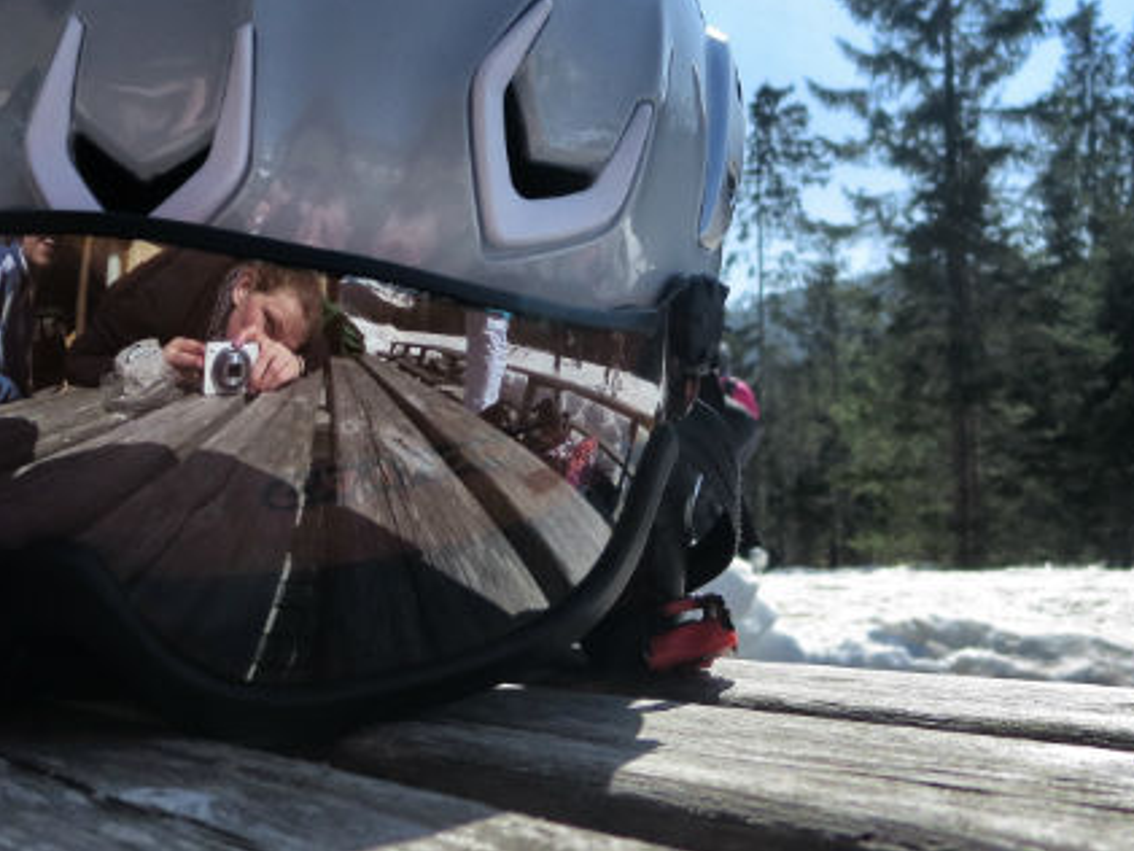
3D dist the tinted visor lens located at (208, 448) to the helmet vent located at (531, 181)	11.1 cm.
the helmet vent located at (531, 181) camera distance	40.2 cm.
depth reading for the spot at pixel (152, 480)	36.4 cm.
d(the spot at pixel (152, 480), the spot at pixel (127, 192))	6.9 cm.
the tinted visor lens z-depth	36.2 cm.
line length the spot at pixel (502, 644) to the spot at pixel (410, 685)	3.0 cm.
